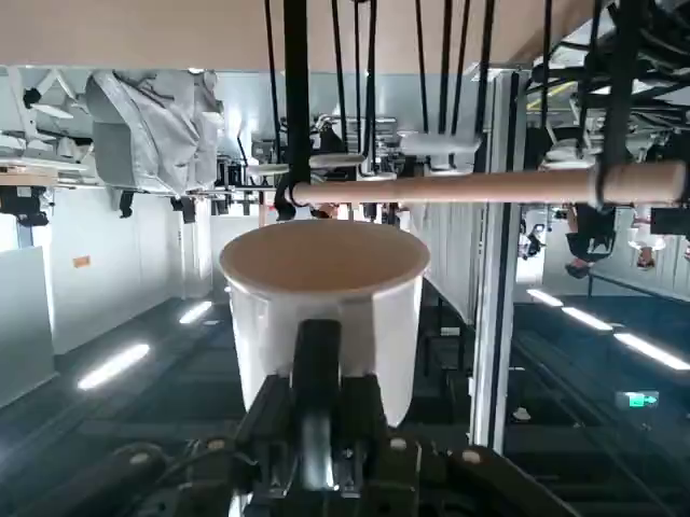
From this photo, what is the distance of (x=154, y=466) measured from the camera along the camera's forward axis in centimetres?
9.7

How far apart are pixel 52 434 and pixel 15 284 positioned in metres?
2.074

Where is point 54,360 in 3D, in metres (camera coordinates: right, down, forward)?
(-4.362, 1.447, 6.133)

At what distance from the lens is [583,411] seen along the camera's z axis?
4.671m

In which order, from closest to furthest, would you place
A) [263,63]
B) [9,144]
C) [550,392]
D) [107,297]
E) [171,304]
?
[263,63] → [9,144] → [550,392] → [107,297] → [171,304]

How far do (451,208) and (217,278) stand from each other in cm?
459.0

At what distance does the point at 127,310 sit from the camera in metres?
7.503

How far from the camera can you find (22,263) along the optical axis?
214.63 inches

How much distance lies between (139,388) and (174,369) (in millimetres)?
585

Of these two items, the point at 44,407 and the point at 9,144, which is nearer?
the point at 9,144

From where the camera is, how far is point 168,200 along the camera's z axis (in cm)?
788.9

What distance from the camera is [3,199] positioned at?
2.293m

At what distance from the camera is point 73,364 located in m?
6.183

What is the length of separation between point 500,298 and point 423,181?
1.422ft

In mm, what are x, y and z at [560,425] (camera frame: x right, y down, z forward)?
(2252, 1737, 4401)

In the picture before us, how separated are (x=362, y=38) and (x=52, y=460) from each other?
209.83 inches

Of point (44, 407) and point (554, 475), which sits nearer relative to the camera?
point (554, 475)

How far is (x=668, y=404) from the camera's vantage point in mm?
4389

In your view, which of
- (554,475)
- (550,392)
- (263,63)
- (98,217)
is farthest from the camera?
(98,217)

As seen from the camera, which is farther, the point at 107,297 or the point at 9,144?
the point at 107,297

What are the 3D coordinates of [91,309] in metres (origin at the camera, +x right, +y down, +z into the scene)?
(-4.215, 0.766, 6.782)

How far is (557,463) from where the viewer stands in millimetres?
3954

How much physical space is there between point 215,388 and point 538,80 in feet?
19.249
